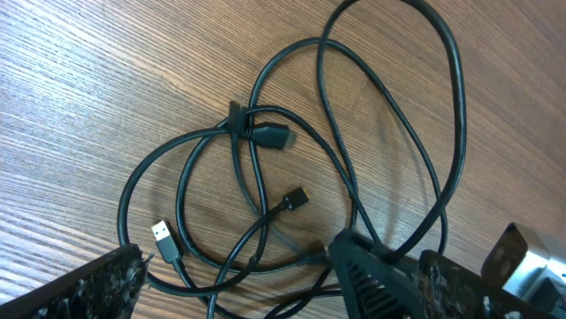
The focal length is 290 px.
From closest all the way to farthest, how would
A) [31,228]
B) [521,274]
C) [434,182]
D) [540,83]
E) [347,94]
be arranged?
[521,274], [31,228], [347,94], [434,182], [540,83]

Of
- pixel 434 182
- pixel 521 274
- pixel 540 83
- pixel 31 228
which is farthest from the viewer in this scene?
pixel 540 83

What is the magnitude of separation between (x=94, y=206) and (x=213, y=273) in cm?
10.6

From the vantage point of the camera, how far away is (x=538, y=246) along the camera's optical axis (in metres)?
0.147

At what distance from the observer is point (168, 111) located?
222 mm

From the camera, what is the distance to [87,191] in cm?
20.6

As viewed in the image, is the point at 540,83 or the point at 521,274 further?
the point at 540,83

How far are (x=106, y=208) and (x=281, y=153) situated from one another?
14.3 cm

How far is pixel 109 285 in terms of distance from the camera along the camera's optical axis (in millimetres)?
77

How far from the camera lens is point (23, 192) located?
19.3 cm

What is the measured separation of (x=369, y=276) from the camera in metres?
0.190

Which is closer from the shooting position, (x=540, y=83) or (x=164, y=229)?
(x=164, y=229)

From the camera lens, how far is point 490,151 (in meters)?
0.350

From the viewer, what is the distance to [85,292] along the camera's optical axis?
0.068 metres

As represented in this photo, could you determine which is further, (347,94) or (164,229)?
(347,94)

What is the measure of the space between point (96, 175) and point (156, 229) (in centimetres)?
5.8

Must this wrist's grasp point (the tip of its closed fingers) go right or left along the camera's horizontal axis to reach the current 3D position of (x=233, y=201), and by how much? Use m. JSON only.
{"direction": "left", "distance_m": 0.042}

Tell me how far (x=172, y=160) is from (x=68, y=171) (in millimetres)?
69

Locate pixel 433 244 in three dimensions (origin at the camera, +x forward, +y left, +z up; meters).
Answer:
(0.324, -0.171, -0.095)

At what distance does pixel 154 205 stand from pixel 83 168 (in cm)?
5.5

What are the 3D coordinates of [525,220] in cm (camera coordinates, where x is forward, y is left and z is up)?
(38.0, -32.4, -8.0)

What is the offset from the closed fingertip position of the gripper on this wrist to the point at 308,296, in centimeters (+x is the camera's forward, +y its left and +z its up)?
(17.5, -2.4, -9.5)

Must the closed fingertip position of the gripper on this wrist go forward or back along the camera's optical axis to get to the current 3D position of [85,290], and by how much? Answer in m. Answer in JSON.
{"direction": "back", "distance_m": 0.027}

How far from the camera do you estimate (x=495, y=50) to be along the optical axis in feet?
1.131

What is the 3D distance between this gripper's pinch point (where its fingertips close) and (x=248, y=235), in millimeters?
149

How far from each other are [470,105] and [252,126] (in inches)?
10.53

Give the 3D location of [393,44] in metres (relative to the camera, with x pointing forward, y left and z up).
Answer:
(0.293, -0.113, 0.118)
